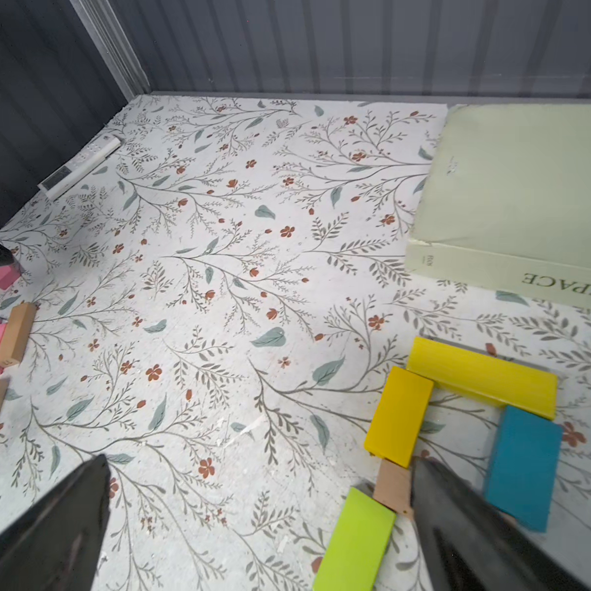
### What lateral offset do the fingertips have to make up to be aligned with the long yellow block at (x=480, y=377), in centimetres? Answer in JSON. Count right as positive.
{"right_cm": 15.2}

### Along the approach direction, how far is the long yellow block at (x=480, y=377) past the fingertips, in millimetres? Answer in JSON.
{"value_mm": 123}

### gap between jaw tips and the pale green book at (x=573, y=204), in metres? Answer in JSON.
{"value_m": 0.306}

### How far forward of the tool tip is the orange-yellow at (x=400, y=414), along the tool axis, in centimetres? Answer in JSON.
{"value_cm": 11.2}

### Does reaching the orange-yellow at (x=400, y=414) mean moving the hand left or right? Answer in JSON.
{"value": "right"}

